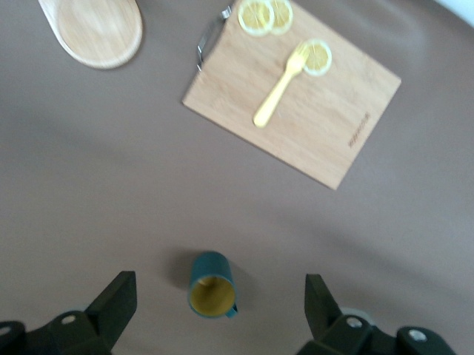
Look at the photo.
Suppose the fingertips of the gripper sit at the origin. Along the camera axes, x right, y up, z forward, where is the cup, in millimeters?
(-39, -146, 369)

